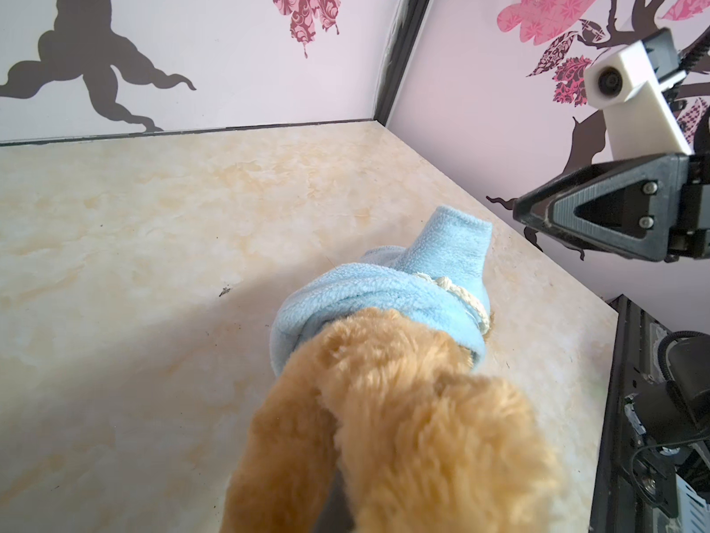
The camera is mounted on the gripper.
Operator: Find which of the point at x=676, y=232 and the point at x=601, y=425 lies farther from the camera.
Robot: The point at x=601, y=425
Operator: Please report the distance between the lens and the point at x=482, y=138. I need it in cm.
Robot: Approximately 68.5 cm
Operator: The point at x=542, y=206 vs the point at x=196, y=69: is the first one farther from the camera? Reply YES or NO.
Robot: NO
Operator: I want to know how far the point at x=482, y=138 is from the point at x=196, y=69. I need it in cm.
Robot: Approximately 59.7 cm
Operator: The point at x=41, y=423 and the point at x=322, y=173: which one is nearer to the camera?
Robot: The point at x=41, y=423
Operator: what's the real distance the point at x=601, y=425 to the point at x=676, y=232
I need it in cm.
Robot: Approximately 30.4 cm
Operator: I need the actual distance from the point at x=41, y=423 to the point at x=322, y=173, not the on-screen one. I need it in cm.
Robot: Approximately 44.1 cm
